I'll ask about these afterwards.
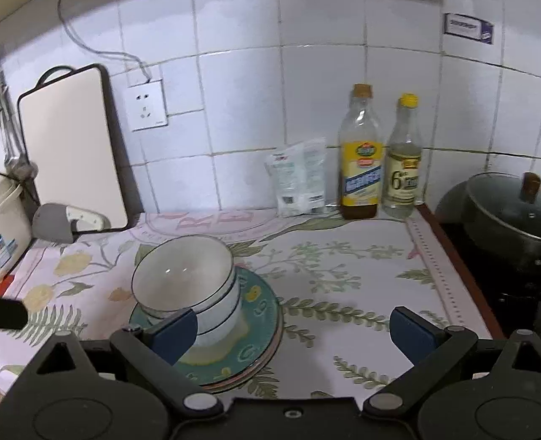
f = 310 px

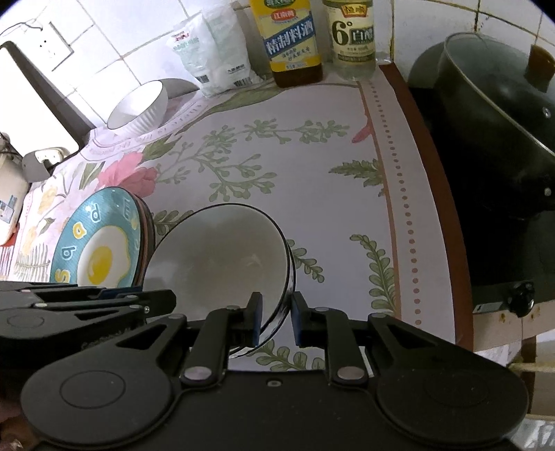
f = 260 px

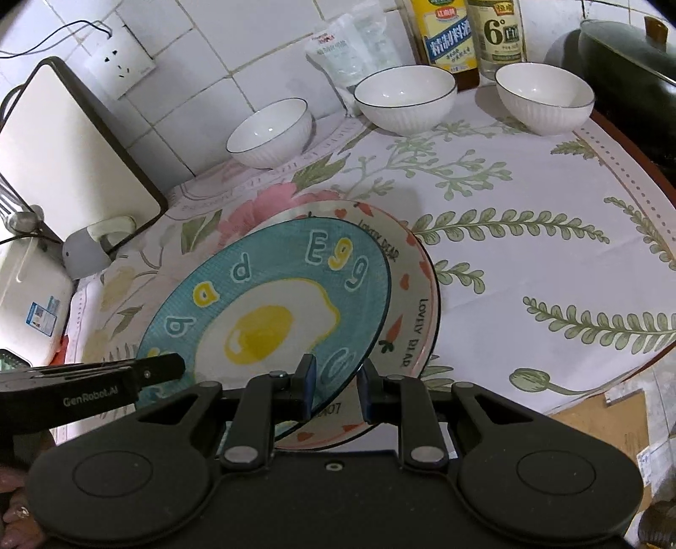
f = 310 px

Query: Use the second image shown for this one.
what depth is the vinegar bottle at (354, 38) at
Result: Approximately 25.3cm.
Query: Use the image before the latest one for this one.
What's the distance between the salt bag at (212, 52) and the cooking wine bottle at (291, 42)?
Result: About 12.2cm, straight-line.
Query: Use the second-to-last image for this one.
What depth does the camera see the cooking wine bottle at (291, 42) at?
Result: Close to 27.1cm.
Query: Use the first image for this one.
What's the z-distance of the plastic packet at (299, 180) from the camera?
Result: 60.7cm.
